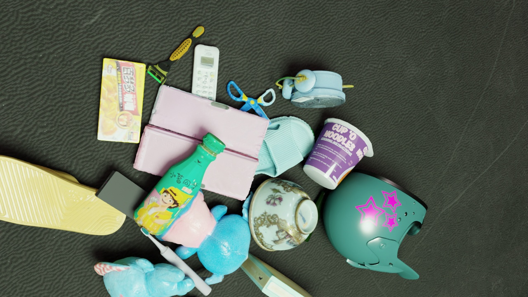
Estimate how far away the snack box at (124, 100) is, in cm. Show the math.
Opposite edges: (125, 60), (118, 142)
Real size ~ 15.4 cm
Size in pixels = sqrt((125 - 118)**2 + (142 - 60)**2) = 82 px
Focal length ~ 380 px
Depth = focal length * real size / size in pixels = 380 * 15.4 / 82 = 71.4 cm
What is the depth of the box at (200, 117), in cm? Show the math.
Opposite edges: (144, 127), (258, 161)
Real size ~ 23.5 cm
Size in pixels = sqrt((258 - 144)**2 + (161 - 127)**2) = 119 px
Depth = focal length * real size / size in pixels = 380 * 23.5 / 119 = 75.0 cm
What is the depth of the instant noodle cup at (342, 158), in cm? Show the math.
Opposite edges: (353, 125), (324, 187)
Real size ~ 15.1 cm
Size in pixels = sqrt((353 - 324)**2 + (187 - 125)**2) = 68 px
Depth = focal length * real size / size in pixels = 380 * 15.1 / 68 = 84.4 cm
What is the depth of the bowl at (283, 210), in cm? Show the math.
Opposite edges: (277, 178), (277, 251)
Real size ~ 15.5 cm
Size in pixels = 251 - 178 = 73 px
Depth = focal length * real size / size in pixels = 380 * 15.5 / 73 = 80.7 cm
